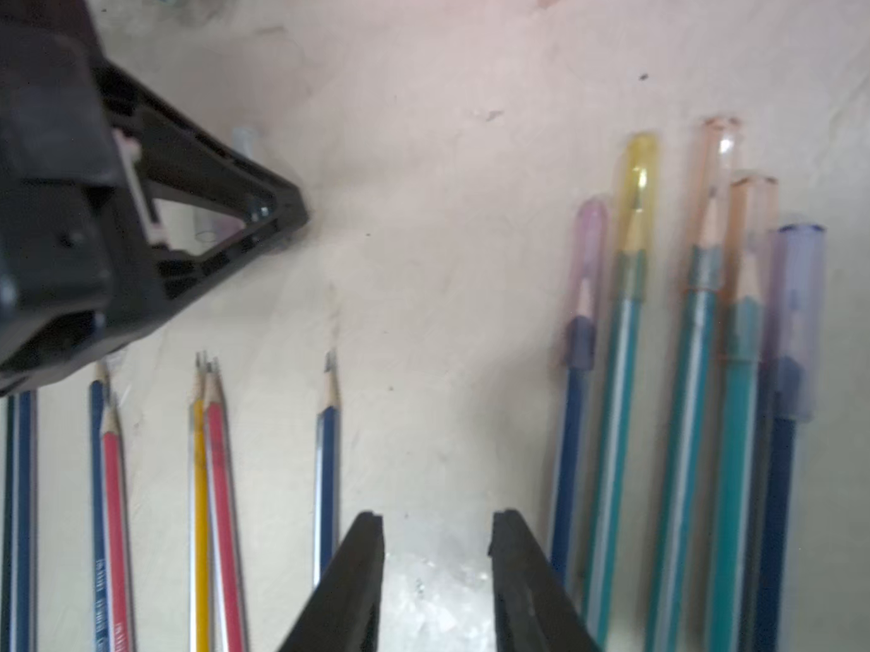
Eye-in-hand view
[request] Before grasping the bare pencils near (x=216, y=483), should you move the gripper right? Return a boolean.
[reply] false
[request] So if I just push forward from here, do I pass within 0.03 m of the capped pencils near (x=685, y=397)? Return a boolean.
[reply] false
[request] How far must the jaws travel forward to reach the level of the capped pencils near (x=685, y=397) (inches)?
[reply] 1.2 in
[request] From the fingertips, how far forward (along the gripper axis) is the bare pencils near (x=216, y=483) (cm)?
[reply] 5.3 cm
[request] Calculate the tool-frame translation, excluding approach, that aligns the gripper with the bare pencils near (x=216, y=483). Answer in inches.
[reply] left 3.3 in / down 1.7 in
